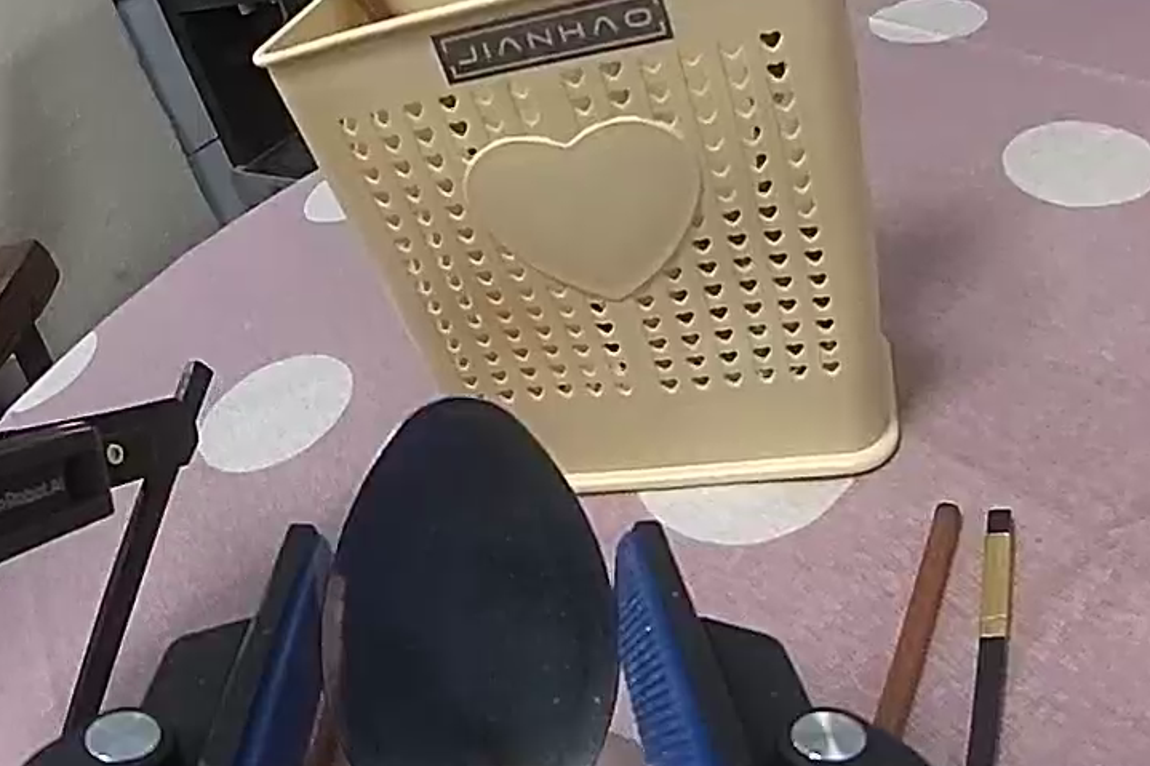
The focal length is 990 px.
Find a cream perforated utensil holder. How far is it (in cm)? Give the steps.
Location: (597, 165)
Opposite edges: (348, 222), (862, 164)
Apparent size = √((862 - 348)² + (222 - 164)²) = 517 px
Real size ≈ 12.8 cm
Distance from the camera = focal length × real size / apparent size = 990 × 12.8 / 517 = 24.5 cm
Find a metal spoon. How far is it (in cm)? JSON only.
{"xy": [480, 635], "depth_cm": 11.1}
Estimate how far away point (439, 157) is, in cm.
23.7
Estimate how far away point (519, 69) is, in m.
0.214
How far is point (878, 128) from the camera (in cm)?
41.4
